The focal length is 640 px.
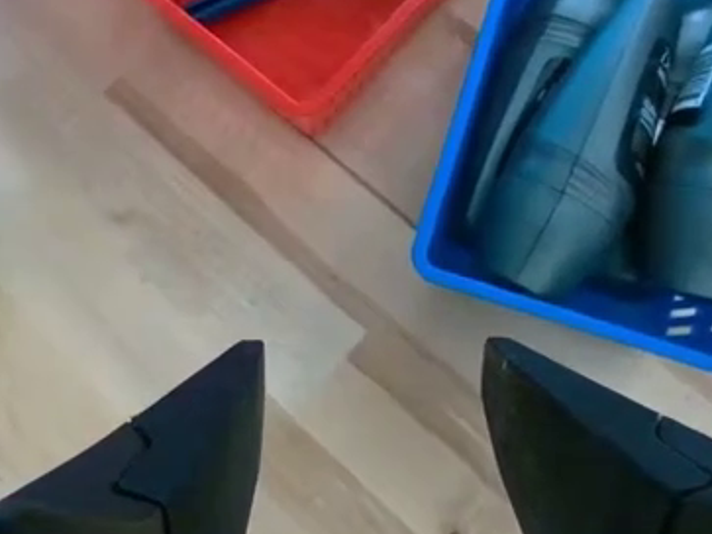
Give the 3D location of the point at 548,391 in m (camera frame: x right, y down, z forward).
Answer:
(0.025, 0.016, 0.084)

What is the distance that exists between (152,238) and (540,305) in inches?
6.12

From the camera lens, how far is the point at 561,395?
3.25 inches

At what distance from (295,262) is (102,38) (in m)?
0.135

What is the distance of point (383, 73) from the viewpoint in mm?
279

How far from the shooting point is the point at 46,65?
276 millimetres

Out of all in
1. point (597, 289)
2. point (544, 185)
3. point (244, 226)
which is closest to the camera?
point (544, 185)

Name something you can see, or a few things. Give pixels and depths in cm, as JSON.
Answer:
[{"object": "blue basket", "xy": [489, 279], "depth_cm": 21.6}]

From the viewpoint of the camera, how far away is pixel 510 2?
0.240 metres

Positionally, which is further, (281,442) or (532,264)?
(281,442)

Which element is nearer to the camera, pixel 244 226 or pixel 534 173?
pixel 534 173

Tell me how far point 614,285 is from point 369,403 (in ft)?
0.327

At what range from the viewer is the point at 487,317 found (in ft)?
0.842

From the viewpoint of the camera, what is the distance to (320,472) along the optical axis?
0.242 metres

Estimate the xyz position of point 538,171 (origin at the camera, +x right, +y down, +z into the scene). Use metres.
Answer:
(0.056, -0.029, 0.200)

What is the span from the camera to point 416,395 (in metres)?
0.249

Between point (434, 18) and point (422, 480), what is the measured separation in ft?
0.642

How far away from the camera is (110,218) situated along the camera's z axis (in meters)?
0.262
